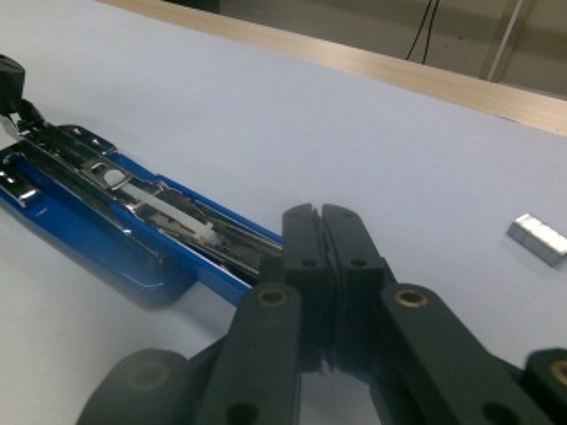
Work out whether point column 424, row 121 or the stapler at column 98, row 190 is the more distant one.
point column 424, row 121
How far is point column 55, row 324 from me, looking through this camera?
14.5 cm
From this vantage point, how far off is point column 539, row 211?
19.1 cm
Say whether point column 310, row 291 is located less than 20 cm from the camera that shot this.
yep
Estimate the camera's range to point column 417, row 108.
26.3 cm
